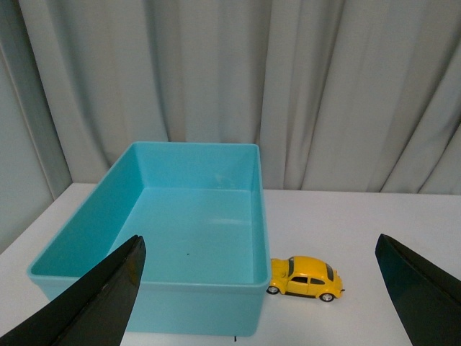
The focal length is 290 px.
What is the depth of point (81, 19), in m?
0.448
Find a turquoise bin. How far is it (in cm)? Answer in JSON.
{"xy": [191, 197], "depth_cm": 56.2}
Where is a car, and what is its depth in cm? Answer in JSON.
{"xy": [298, 275], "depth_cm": 35.7}
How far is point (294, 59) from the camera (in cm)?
44.0
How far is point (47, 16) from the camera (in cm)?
42.6
